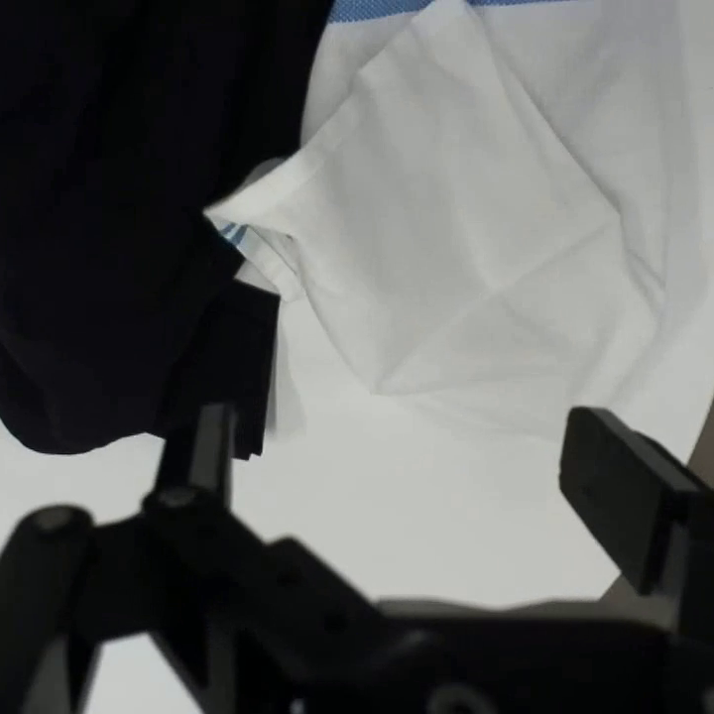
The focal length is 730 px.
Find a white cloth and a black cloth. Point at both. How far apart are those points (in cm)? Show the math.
White cloth: pixel (434, 219), depth ≈ 41.2 cm
Black cloth: pixel (90, 112), depth ≈ 32.5 cm
Offset in the image plane ≈ 17.7 cm
Depth offset = 41.2 − 32.5 = 8.7 cm
Straight-line distance = √(offset in the image plane² + depth offset²) = √(17.7² + 8.7²) = 19.7 cm
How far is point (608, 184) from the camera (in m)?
0.40
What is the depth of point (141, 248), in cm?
36.0
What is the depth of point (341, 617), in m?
0.09
